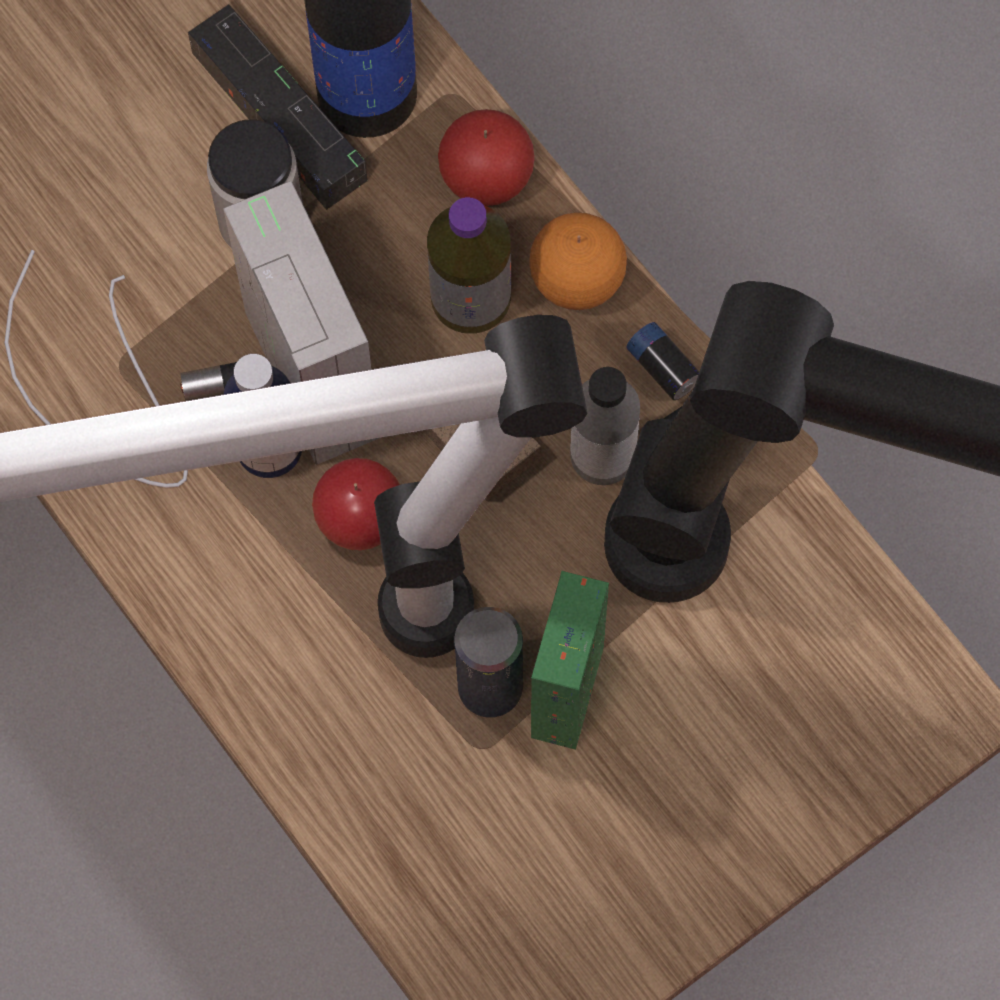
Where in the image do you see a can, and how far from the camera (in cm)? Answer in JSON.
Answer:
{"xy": [489, 661], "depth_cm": 232.1}

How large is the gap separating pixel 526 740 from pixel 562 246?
41.4 centimetres

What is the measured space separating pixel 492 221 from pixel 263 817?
975 mm

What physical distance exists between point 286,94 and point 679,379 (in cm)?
42.7

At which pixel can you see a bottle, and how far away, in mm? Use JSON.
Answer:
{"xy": [606, 428], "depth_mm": 2406}

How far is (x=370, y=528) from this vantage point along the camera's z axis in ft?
8.01

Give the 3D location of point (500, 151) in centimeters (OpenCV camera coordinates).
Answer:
(0.0, -29.5, 254.1)

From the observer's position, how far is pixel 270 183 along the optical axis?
247.4 cm

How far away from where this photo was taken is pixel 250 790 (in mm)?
3219

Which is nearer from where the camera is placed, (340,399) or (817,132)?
(340,399)

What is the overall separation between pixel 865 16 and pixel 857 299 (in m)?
0.37

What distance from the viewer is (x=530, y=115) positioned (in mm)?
3499

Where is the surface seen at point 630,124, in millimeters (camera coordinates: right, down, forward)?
(152, -436, 3494)

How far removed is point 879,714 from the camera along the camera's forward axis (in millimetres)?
2444

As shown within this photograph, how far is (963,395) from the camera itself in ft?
6.79

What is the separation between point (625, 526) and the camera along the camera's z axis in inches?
92.86

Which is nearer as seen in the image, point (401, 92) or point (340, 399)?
point (340, 399)

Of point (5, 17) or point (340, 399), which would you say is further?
point (5, 17)

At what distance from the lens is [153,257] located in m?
2.59
